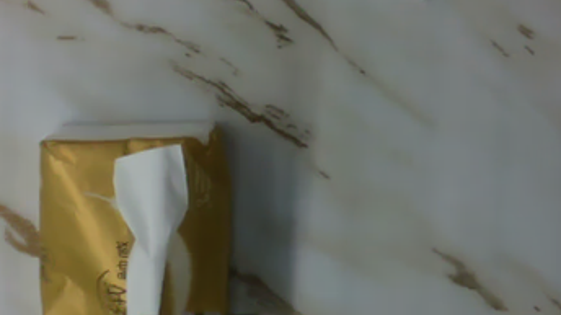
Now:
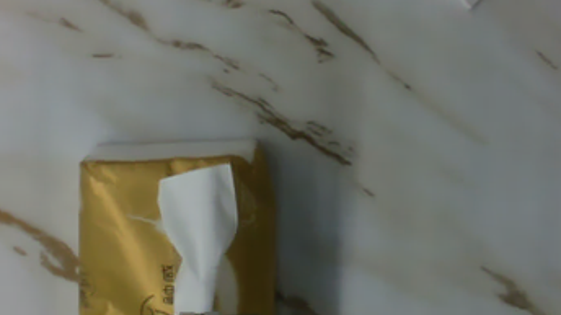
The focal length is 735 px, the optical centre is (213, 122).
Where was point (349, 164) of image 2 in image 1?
[306, 146]
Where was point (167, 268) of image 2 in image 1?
[121, 245]
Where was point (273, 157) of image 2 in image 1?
[231, 139]
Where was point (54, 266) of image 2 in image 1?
[18, 242]
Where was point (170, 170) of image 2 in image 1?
[126, 150]
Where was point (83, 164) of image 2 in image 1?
[43, 143]
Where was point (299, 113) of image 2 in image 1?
[258, 97]
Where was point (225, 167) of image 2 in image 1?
[176, 147]
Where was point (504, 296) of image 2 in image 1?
[453, 276]
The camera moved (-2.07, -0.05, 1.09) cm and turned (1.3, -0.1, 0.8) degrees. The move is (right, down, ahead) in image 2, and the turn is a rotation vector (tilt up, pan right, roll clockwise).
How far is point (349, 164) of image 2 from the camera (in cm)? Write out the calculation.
Match in image 1: (306, 146)
Lens distortion: small
Corrected for the turn = (306, 146) rotated by (-1.3, 0.1, -0.8) degrees = (308, 161)
Parallax in x = 308 - 349 = -41 px
Pixels from centre = 308 - 213 = 95 px
Depth = (focal length * move right - pixels from centre * move ahead) / parallax = (735 * (-2.07) - 95 * 1.09) / (-41) = (-1521.45 - 103.55) / (-41) = -1625 / (-41) = 39.6 cm
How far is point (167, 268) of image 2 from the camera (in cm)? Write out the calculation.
Match in image 1: (121, 245)
Lens distortion: small
Corrected for the turn = (121, 245) rotated by (-1.3, 0.1, -0.8) degrees = (124, 263)
Parallax in x = 124 - 167 = -43 px
Pixels from centre = 124 - 213 = -89 px
Depth = (focal length * move right - pixels from centre * move ahead) / parallax = (735 * (-2.07) - (-89) * 1.09) / (-43) = (-1521.45 - (-97.01)) / (-43) = -1424.44 / (-43) = 33.1 cm
